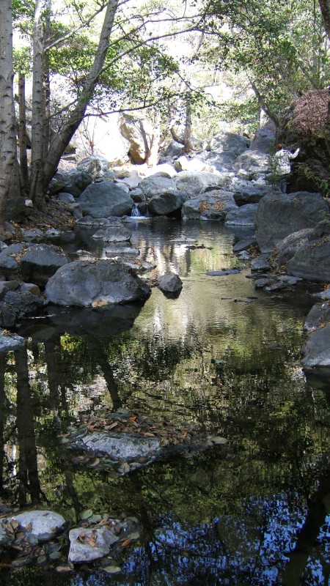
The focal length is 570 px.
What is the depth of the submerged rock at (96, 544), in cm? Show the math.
Endpoints: (68, 538), (118, 538)
True size ~ 27.3 cm
Size in pixels = 118 - 68 = 50 px
Depth = focal length * true size / size in pixels = 570 * 27.3 / 50 = 311.2 cm
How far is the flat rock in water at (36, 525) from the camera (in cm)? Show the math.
Endpoints: (7, 521), (65, 521)
True size ~ 34.2 cm
Size in pixels = 65 - 7 = 58 px
Depth = focal length * true size / size in pixels = 570 * 34.2 / 58 = 336.1 cm
